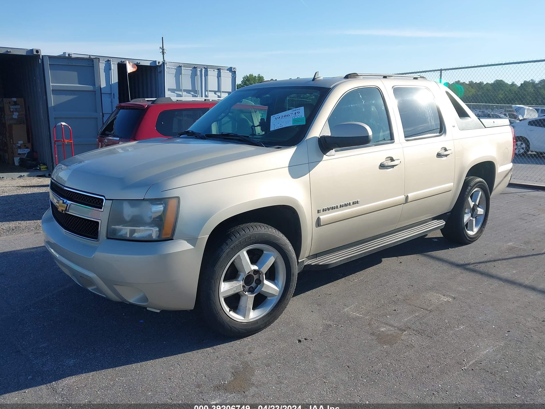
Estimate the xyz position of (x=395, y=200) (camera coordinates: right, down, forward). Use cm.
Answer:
(117, -4, 440)

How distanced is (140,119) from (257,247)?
4673 mm

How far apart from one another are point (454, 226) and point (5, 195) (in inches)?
319

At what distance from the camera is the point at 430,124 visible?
192 inches

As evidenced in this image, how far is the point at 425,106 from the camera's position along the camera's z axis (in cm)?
490

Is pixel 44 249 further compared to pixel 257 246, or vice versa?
pixel 44 249

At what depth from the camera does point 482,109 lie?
12059 millimetres

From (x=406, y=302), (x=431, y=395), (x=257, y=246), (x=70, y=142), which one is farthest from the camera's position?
(x=70, y=142)

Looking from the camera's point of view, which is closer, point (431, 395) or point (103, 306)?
point (431, 395)

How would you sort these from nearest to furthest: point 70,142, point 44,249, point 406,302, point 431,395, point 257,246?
point 431,395 < point 257,246 < point 406,302 < point 44,249 < point 70,142

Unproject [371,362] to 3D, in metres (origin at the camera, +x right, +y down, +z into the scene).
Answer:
(0.67, 1.08, 3.17)

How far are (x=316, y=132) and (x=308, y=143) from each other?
6.1 inches

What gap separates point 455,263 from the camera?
514 centimetres

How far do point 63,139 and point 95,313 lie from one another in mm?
7711

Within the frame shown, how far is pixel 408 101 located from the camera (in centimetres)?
471

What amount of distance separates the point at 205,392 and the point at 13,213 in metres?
5.99

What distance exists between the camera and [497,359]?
3211 mm

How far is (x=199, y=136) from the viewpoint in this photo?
4.35 m

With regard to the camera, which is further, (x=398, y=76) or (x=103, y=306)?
(x=398, y=76)

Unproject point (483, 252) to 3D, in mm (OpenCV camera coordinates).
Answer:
(2509, 566, 5516)

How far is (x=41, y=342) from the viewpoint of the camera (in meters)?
3.39

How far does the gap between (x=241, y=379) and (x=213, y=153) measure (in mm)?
1610

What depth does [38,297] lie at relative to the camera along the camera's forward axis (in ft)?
13.6
